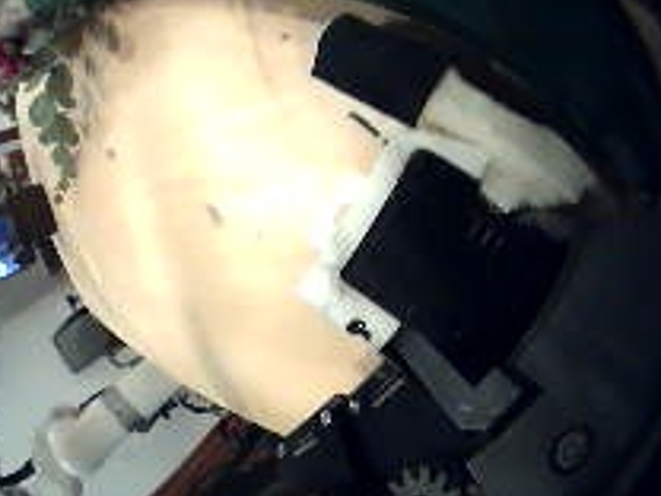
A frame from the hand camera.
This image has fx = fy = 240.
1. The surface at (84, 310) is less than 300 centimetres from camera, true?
yep
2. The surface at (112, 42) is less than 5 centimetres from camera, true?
nope
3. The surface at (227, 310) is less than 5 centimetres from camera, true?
nope
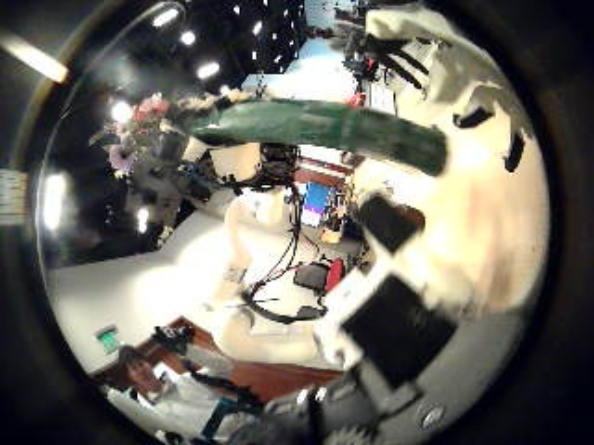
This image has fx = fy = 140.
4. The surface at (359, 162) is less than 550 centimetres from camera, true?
yep
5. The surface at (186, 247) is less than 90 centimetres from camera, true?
nope
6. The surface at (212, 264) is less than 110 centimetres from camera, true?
nope
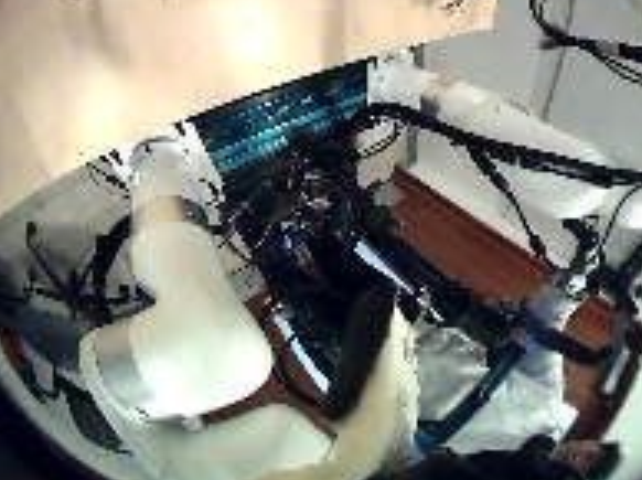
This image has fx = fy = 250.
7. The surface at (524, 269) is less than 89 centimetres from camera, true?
nope
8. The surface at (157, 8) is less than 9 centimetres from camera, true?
nope
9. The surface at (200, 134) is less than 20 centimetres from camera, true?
nope
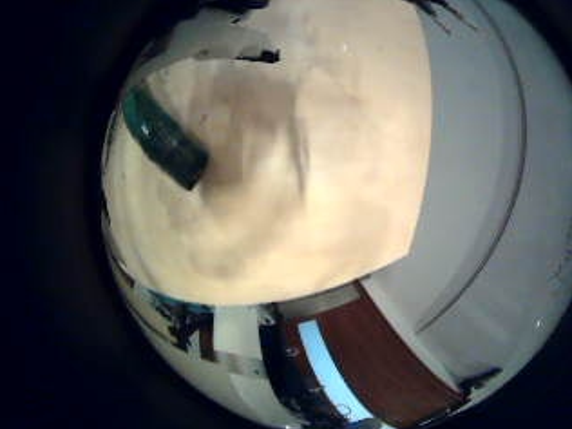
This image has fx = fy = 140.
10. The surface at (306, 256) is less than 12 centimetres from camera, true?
nope
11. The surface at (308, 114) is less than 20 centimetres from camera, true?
yep
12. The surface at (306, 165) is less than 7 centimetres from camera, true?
nope
